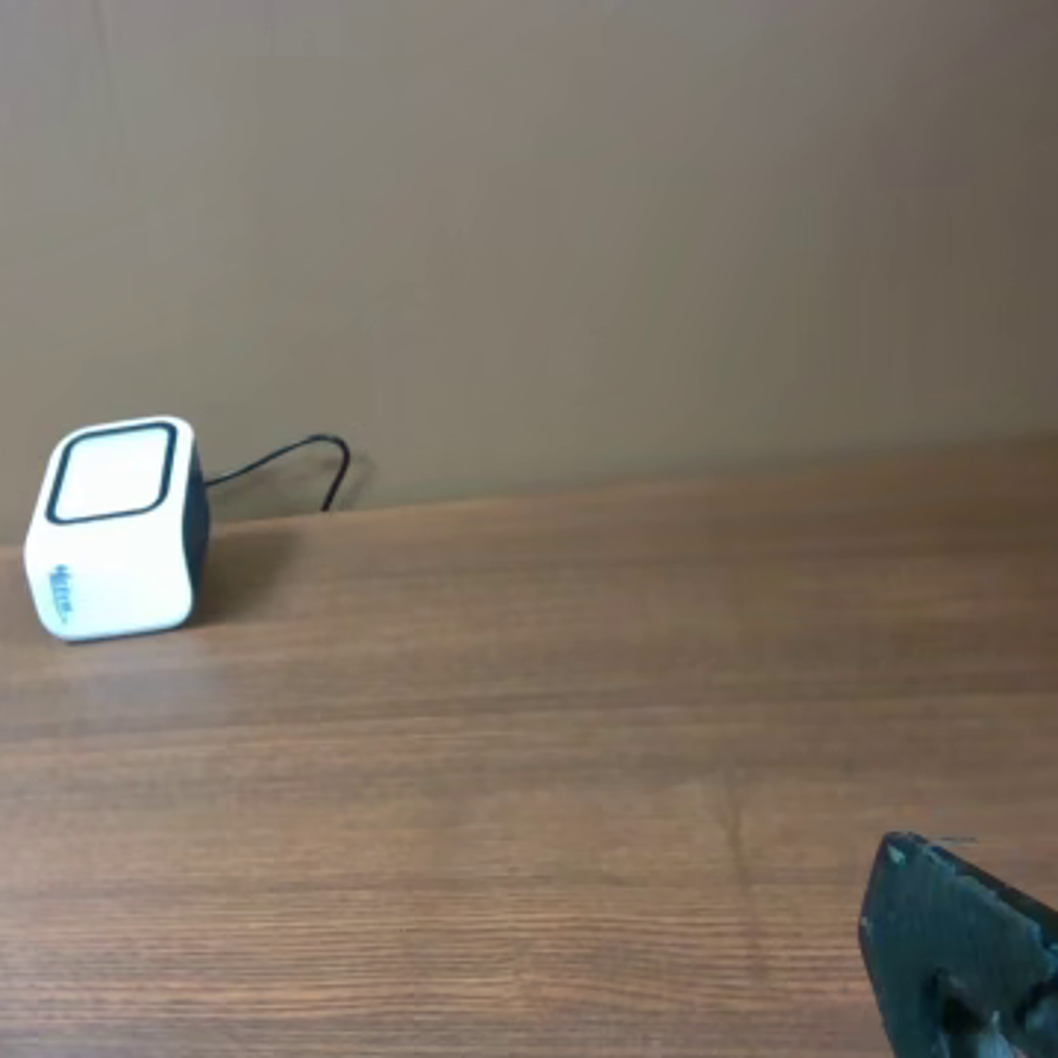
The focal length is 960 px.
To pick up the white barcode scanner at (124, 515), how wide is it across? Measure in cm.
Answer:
I'd put it at 9.8 cm.
